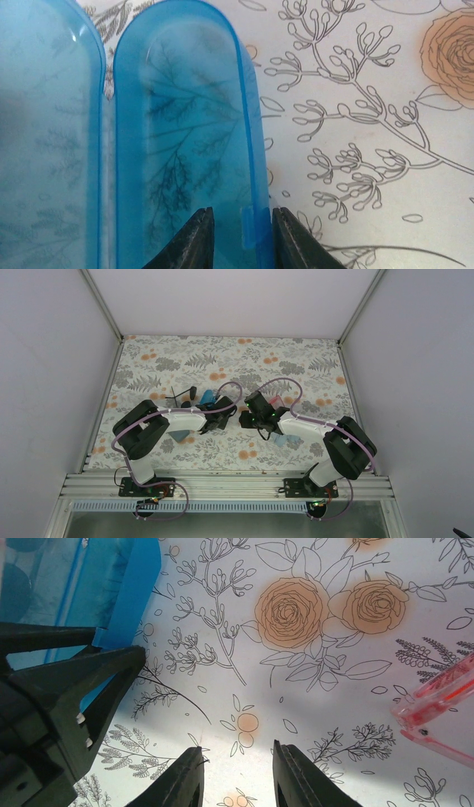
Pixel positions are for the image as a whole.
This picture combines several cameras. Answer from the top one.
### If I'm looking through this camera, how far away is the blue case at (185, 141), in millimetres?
About 109 mm.

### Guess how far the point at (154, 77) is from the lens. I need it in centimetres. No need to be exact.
The depth is 11 cm.

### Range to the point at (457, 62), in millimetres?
Around 94 mm.

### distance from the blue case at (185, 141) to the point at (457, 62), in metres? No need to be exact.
Somewhere around 0.12 m.

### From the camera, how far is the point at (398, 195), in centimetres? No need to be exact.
Maybe 9 cm.

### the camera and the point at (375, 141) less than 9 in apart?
yes

